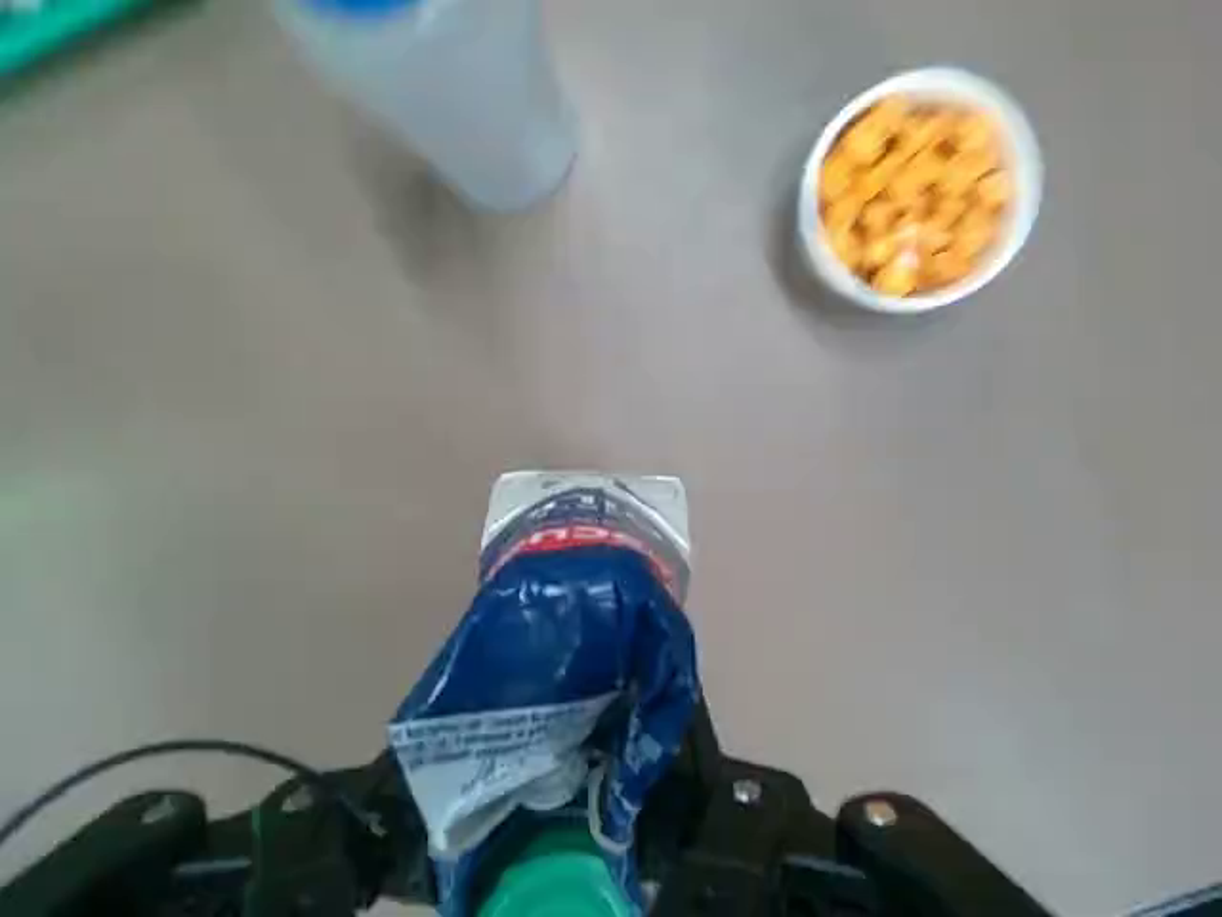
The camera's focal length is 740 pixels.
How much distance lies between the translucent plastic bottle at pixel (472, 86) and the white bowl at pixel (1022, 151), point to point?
The vector from the translucent plastic bottle at pixel (472, 86) to the white bowl at pixel (1022, 151) has a length of 10.9 inches.
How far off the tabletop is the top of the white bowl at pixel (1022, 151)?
The top of the white bowl at pixel (1022, 151) is 2.7 inches above the tabletop.
